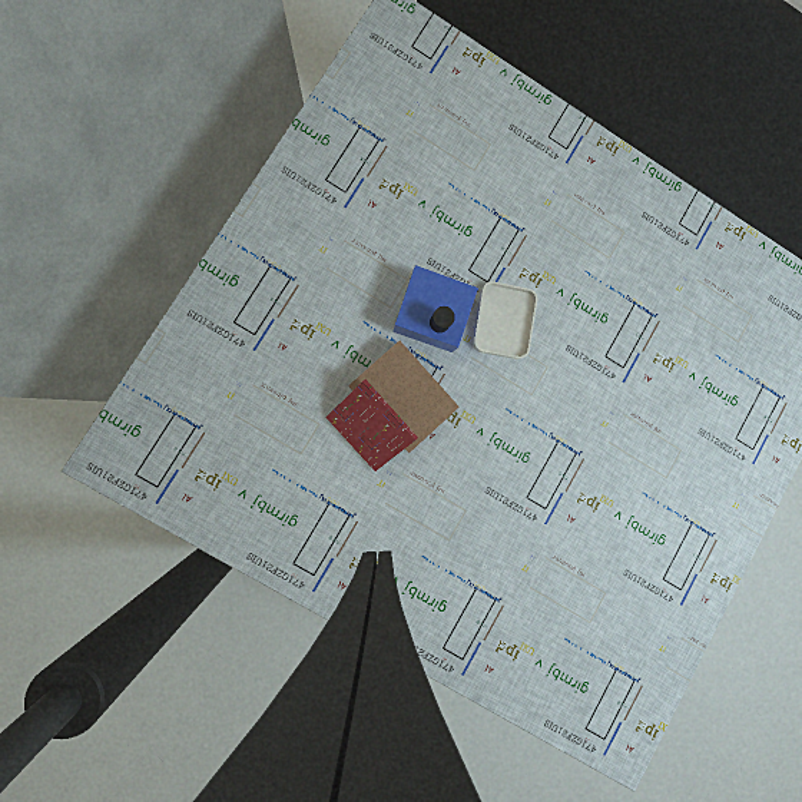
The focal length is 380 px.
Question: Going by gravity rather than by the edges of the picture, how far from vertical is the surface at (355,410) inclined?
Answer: 58°.

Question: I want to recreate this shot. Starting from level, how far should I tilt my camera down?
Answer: 85°.

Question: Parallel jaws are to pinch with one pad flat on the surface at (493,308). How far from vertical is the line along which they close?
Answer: 0°.

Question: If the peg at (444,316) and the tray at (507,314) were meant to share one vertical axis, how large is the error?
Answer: 9.9 centimetres.

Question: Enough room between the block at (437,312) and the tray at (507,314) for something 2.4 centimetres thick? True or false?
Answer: False.

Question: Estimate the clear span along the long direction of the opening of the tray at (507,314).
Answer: 9.3 centimetres.

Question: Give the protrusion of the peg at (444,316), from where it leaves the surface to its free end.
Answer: 2.9 centimetres.

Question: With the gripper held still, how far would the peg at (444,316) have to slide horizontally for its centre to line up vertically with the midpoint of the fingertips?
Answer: 18.5 centimetres.

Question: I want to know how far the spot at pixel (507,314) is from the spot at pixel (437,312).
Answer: 13.2 centimetres.

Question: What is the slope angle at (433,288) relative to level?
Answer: 0°.

